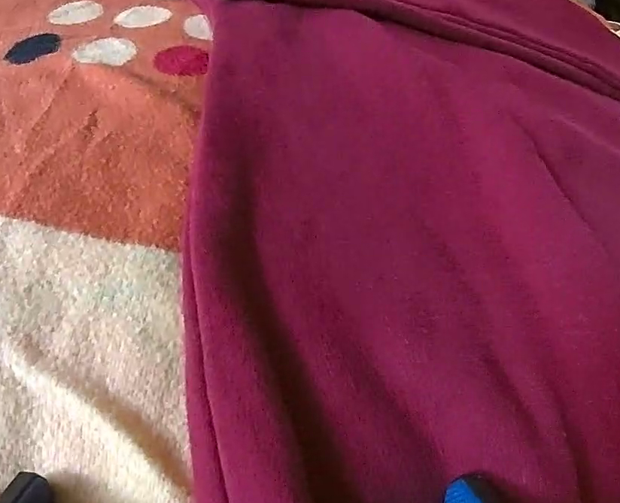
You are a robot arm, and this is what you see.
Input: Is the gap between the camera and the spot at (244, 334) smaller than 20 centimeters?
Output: yes
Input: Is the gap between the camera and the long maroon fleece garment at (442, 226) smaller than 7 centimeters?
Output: no
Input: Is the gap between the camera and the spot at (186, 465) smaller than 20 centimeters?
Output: yes
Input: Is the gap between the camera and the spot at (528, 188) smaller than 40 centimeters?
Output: yes
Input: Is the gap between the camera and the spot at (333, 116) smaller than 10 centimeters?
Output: no
